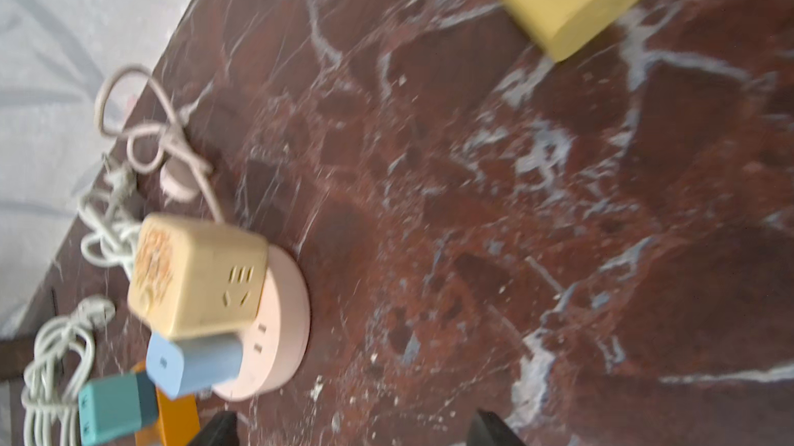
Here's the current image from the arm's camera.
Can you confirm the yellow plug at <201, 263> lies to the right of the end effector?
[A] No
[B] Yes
A
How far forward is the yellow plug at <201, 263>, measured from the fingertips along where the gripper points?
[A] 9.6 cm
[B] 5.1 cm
A
